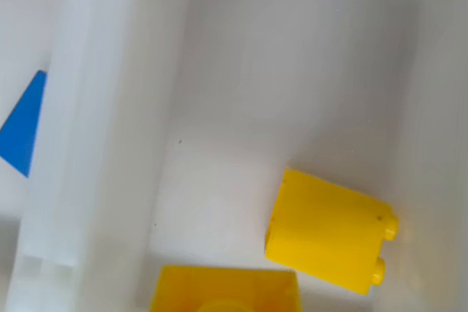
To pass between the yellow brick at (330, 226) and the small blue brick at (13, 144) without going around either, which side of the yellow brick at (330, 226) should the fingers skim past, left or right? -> left
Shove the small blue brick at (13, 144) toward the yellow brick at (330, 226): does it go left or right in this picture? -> right
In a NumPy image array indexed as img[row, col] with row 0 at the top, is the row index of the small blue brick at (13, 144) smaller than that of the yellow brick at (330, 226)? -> yes
